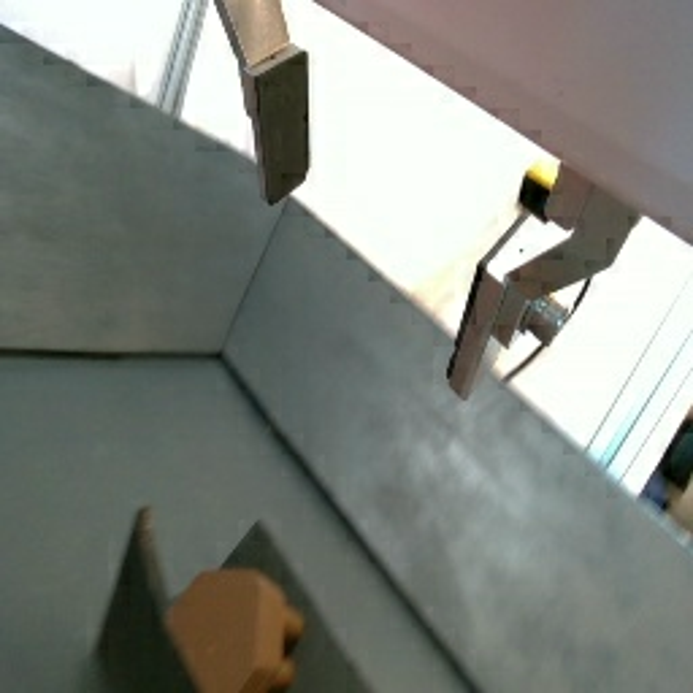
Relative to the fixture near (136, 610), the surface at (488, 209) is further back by 35.8cm.
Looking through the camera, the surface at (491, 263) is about 10.9cm away.
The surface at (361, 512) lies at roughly 40.0cm from the camera.
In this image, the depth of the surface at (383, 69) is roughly 65.0cm.
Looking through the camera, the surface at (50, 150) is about 36.8cm away.
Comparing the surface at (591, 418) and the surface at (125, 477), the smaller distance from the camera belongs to the surface at (125, 477).
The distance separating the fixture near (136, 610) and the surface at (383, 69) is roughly 63.6cm.
